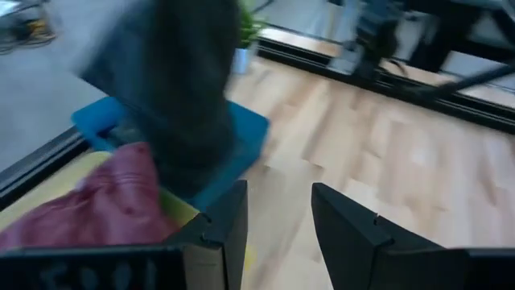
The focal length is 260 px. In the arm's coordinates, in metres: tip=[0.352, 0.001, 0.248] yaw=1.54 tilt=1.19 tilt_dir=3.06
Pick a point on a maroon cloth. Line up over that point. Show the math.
Maroon cloth: at (108, 213)
Where the gripper would land: below the image
Offset right in the image ≈ -0.141 m
Offset up in the image ≈ 0.074 m
Image right, in the arm's axes = (cos(yaw), sin(yaw)) = (cos(1.54), sin(1.54)) = (0.031, 1.000)
Image up, in the arm's axes = (-sin(yaw), cos(yaw)) = (-1.000, 0.031)
Move = offset right × image right + offset up × image up = -0.141 × (0.031, 1.000) + 0.074 × (-1.000, 0.031) = (-0.078, -0.139) m
Target = tip + move = (0.352, 0.001) + (-0.078, -0.139) = (0.274, -0.138) m
Distance to move = √((-0.078)² + (-0.139)²) = 0.159 m
Lined up to begin with (within 0.02 m)? 0.159 ≥ 0.02, so no
